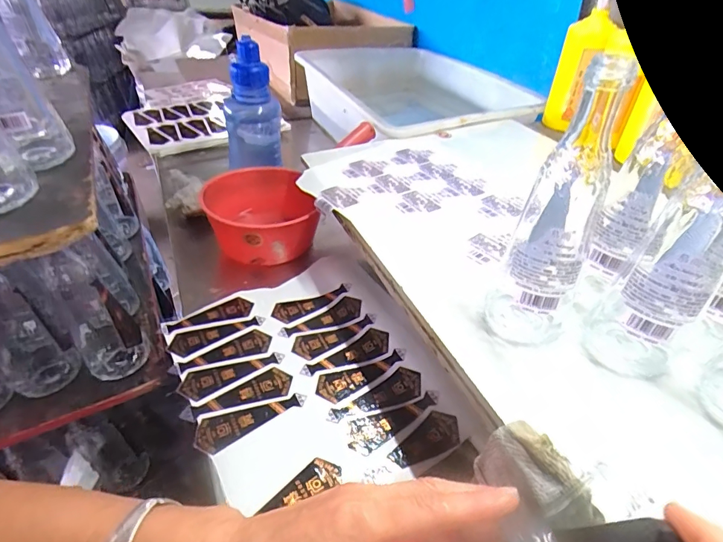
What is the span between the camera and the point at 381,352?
0.487 m

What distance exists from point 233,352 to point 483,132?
0.559 m

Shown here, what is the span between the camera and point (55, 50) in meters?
0.674

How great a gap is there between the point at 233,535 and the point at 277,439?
0.182m

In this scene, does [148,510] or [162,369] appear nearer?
[148,510]

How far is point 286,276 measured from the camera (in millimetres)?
593

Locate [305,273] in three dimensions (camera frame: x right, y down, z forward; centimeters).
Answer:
(-7.9, 0.3, 59.2)

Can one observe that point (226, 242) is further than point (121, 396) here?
Yes

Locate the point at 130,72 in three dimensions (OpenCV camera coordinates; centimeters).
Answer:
(-107.6, -92.4, 196.9)

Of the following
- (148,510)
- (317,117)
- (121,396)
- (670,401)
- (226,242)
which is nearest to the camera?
(148,510)

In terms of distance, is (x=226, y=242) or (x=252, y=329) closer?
(x=252, y=329)

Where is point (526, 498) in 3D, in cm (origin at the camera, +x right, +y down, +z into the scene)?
(9.5, 13.0, 24.2)

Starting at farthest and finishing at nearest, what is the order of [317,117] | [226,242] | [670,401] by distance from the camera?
[317,117] → [226,242] → [670,401]

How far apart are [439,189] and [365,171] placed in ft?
0.372

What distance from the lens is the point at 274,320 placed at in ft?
1.710

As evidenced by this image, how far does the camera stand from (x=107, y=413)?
1.821 ft

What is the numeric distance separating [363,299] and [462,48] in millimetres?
811

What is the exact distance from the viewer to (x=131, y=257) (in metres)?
0.671

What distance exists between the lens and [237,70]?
613 mm

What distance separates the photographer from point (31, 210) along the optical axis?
1.242ft

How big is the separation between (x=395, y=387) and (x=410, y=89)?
38.31 inches

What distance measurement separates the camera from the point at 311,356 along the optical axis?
0.482m

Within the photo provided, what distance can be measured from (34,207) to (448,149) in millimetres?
580
